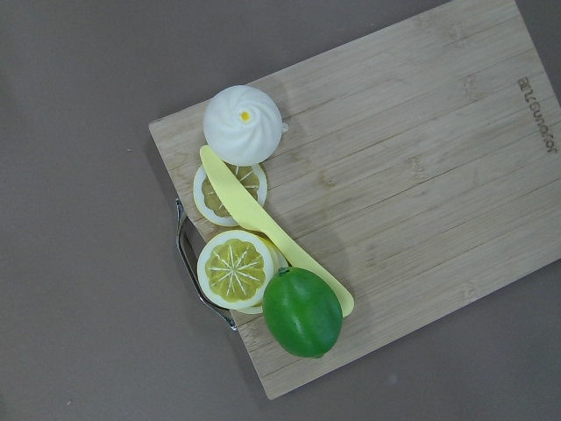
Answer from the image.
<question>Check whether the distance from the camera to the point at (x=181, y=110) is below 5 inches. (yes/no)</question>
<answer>No.</answer>
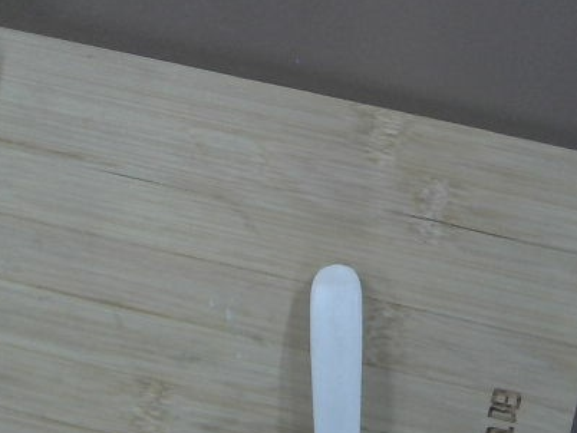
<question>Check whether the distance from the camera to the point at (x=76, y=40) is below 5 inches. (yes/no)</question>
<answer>No.</answer>
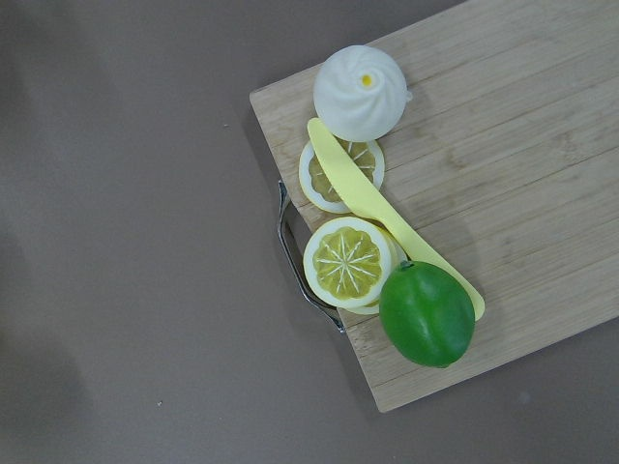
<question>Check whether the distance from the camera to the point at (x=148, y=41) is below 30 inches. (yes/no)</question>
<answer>Yes.</answer>
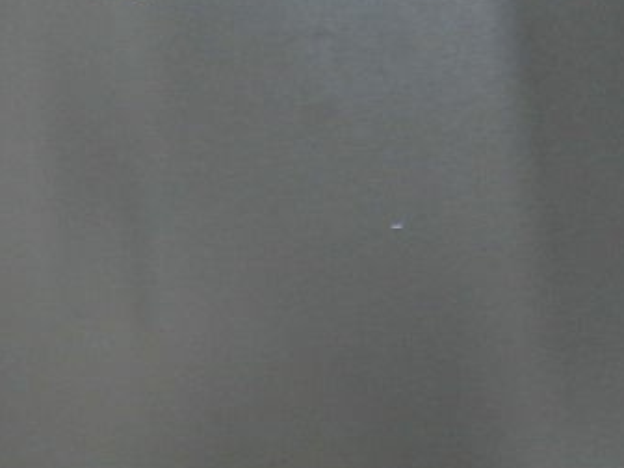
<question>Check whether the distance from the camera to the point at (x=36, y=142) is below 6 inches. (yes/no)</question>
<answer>No.</answer>
